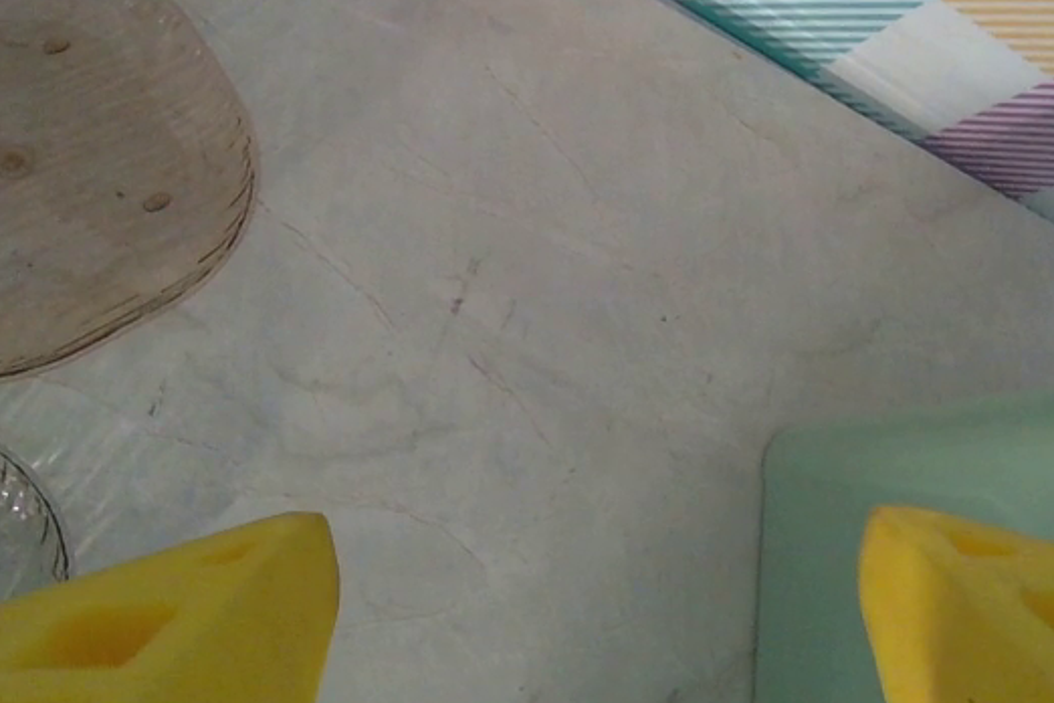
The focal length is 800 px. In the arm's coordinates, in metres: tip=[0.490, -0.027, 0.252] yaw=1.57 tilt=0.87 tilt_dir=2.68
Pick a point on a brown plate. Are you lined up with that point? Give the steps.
Brown plate: pixel (106, 148)
Where the gripper would land if it went straight down: (301, 515)
Error right in the picture ≈ -0.081 m
Error up in the picture ≈ 0.126 m
Picture right, in the arm's axes = (cos(yaw), sin(yaw)) = (cos(1.57), sin(1.57)) = (0.001, 1.000)
Picture up, in the arm's axes = (-sin(yaw), cos(yaw)) = (-1.000, 0.001)
Move = error right × picture right + error up × picture up = -0.081 × (0.001, 1.000) + 0.126 × (-1.000, 0.001) = (-0.126, -0.081) m
New position = tip + move = (0.490, -0.027) + (-0.126, -0.081) = (0.364, -0.108) m
Length of the move = √((-0.126)² + (-0.081)²) = 0.150 m
Lined up (within 0.02 m)? 0.150 ≥ 0.02, so no
